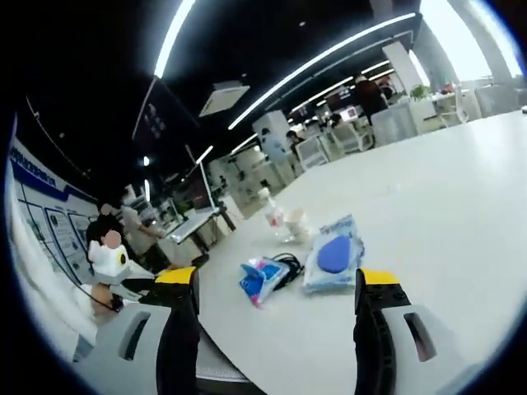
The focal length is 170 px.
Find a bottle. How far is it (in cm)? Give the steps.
Position in the image: (273, 213)
Opposite edges: (262, 189), (287, 241)
Span in pixels = sqrt((287 - 262)^2 + (241 - 189)^2) = 58 px
True span ≈ 17.9 cm
Depth = focal length * true span / span in pixels = 170 * 17.9 / 58 = 52.5 cm
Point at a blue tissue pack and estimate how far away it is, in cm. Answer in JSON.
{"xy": [333, 259], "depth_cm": 33.6}
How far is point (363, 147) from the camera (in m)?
2.661
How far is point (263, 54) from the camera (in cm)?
263.0
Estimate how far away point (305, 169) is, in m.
3.162
